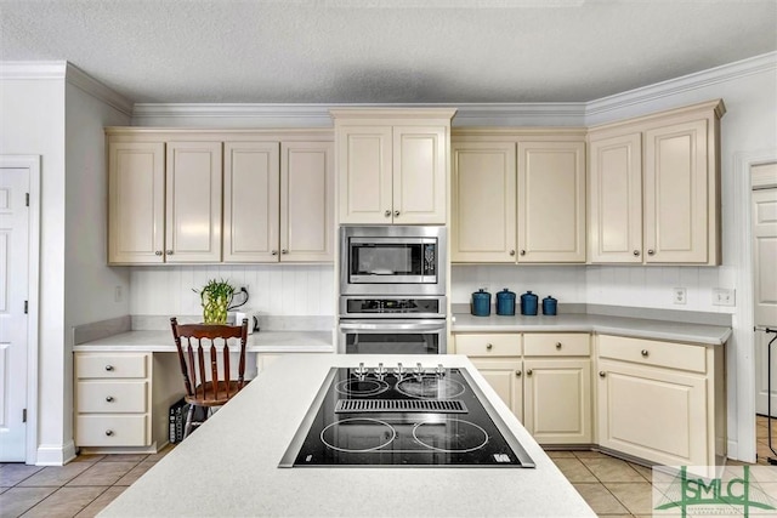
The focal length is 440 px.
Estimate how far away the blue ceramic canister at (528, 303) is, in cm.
341.4
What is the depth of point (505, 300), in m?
3.406
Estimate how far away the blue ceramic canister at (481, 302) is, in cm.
339.6
